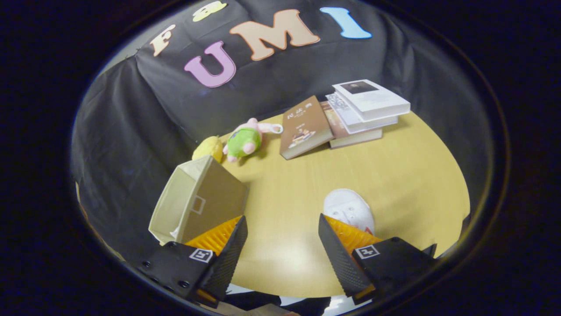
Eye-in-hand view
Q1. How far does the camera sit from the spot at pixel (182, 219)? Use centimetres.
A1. 20.5 centimetres

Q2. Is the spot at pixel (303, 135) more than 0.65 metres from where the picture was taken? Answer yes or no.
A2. no

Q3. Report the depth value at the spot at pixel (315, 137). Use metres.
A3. 0.380 metres

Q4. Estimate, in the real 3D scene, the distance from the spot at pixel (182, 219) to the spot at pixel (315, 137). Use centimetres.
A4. 38.8 centimetres

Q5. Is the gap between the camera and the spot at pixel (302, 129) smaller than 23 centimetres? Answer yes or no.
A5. no

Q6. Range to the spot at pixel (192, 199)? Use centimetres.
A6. 24.2 centimetres

